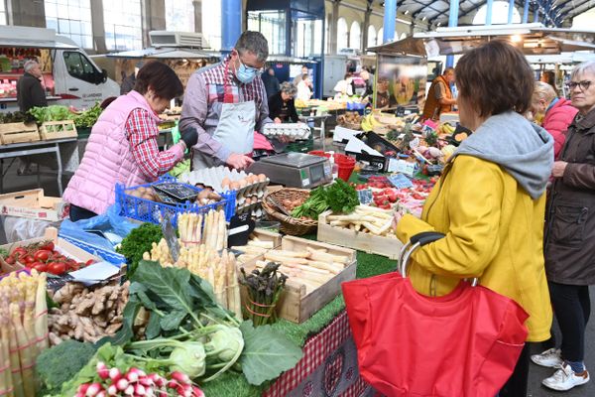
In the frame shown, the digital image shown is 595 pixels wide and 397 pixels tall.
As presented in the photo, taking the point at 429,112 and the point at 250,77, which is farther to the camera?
the point at 429,112

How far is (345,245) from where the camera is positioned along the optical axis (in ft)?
9.88

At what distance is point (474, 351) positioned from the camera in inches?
69.5

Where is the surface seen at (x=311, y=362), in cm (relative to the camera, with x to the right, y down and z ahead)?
(6, 68, 210)

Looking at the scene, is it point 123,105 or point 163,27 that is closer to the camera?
point 123,105

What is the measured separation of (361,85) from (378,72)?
8.75 metres

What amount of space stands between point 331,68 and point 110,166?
64.0 feet

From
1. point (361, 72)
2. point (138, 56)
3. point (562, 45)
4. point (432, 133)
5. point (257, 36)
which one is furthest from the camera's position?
point (361, 72)

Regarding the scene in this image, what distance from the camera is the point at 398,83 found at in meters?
10.2

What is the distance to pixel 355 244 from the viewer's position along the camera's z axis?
9.83 feet

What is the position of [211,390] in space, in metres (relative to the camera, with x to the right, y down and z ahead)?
(-0.27, 0.59, 1.57)

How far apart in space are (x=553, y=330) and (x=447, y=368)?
270cm

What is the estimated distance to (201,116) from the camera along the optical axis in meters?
4.00

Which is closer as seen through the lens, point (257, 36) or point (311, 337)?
point (311, 337)

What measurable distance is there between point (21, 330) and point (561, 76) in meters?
21.0

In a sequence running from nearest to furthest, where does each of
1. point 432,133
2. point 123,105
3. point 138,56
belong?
1. point 123,105
2. point 432,133
3. point 138,56

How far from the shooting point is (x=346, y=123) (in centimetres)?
918

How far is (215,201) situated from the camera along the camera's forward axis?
2.76 m

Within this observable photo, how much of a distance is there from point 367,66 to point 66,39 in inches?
532

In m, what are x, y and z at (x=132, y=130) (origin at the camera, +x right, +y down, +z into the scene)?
(-0.96, -0.40, 2.96)

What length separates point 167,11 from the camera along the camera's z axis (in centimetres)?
1956

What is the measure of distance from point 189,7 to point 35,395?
20969 millimetres

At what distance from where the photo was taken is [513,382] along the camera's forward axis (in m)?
2.36
